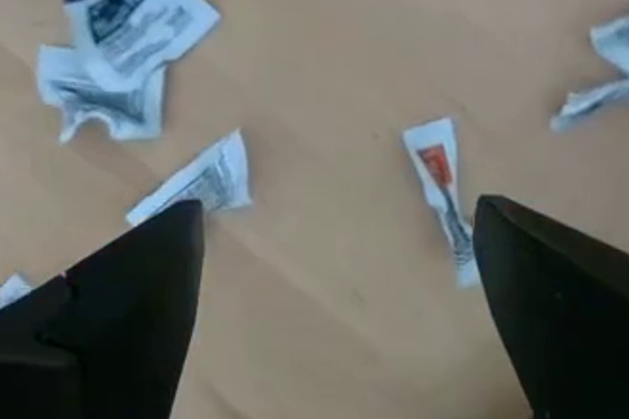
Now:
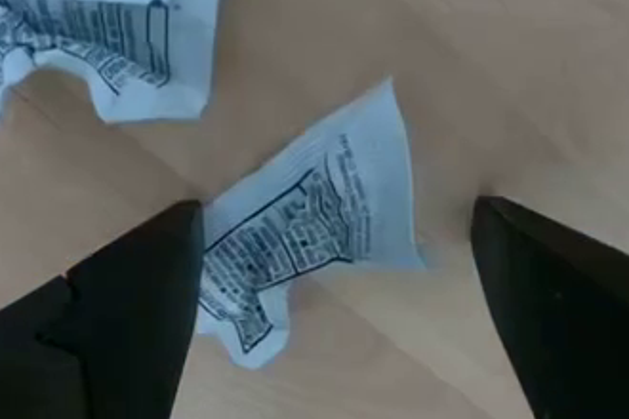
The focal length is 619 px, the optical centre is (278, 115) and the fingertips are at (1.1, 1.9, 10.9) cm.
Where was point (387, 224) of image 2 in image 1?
[239, 188]
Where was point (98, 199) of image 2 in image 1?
[112, 179]
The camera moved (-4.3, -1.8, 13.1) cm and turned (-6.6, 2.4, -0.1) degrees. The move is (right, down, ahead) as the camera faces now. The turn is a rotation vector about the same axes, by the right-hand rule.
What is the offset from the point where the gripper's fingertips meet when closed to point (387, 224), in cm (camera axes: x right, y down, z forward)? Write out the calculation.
Same point in image 1: (239, 188)
Lens distortion: small
With the camera's turn undone = (239, 188) rotated by (6.6, -2.4, 0.1) degrees = (213, 116)
Shift in x = 213 - 387 = -174 px
Pixels from centre = 213 - 278 = -65 px
Depth = (focal length * move right - pixels from centre * move ahead) / shift = (619 * (-4.3) - (-65) * 13.1) / (-174) = (-2661.7 - (-851.5)) / (-174) = -1810.2 / (-174) = 10.4 cm
Right of the camera = (x - centre x) * depth / focal length = (387 - 278) * 10.4 / 619 = 1.8 cm
Down from the camera = (y - centre y) * depth / focal length = (224 - 115) * 10.4 / 619 = 1.8 cm
Offset = (right, down, depth) - fingertips = (1.8, 1.8, 10.4) - (1.1, 1.9, 10.9) = (0.7, -0.1, -0.5) cm
Between the fingers? yes
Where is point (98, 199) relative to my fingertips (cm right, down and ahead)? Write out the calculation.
Same point in image 1: (112, 179)
Lens distortion: small
With the camera's turn undone = (112, 179) rotated by (6.6, -2.4, 0.1) degrees = (85, 107)
Shift in y = 107 - 199 = -92 px
Pixels from centre = 107 - 115 = -8 px
Depth = (focal length * move down - pixels from centre * move ahead) / shift = (619 * (-1.8) - (-8) * 13.1) / (-92) = (-1114.2 - (-104.8)) / (-92) = -1009.4 / (-92) = 11.0 cm
Right of the camera = (x - centre x) * depth / focal length = (98 - 278) * 11.0 / 619 = -3.2 cm
Down from the camera = (y - centre y) * depth / focal length = (199 - 115) * 11.0 / 619 = 1.5 cm
Offset = (right, down, depth) - fingertips = (-3.2, 1.5, 11.0) - (1.1, 1.9, 10.9) = (-4.3, -0.4, 0.1) cm
Between the fingers? maybe
